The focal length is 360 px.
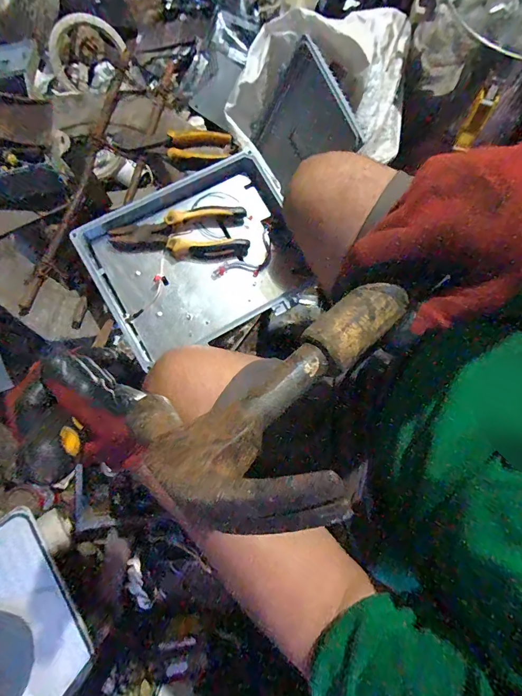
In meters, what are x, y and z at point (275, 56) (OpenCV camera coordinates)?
(0.026, -0.534, 0.663)

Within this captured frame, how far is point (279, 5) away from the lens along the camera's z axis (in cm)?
81.2

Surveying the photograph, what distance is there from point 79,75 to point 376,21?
725 mm

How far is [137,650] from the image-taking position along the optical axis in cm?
65.3

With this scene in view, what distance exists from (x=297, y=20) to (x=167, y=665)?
1152 millimetres

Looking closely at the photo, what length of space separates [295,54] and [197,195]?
0.369 metres

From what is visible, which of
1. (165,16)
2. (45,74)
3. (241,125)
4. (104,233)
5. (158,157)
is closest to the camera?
(104,233)

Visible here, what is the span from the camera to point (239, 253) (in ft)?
1.673

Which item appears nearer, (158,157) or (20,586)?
(158,157)

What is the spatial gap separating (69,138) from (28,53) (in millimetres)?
163

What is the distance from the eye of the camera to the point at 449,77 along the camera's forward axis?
2.315ft

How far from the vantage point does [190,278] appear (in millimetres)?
508

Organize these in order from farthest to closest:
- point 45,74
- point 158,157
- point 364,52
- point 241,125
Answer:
point 45,74 > point 241,125 > point 364,52 > point 158,157

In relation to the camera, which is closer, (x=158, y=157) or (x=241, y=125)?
(x=158, y=157)

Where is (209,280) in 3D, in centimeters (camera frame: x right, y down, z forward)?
(-7.3, -9.6, 51.1)

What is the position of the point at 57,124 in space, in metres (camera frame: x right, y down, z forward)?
(-0.307, -0.337, 0.548)

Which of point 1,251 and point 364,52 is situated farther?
point 364,52

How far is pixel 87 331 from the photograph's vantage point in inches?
19.73

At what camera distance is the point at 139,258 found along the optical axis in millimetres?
500

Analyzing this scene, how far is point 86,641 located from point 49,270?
0.603m

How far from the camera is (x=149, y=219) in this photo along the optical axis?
49.8cm

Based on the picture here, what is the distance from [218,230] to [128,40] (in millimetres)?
886

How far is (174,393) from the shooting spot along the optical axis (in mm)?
364
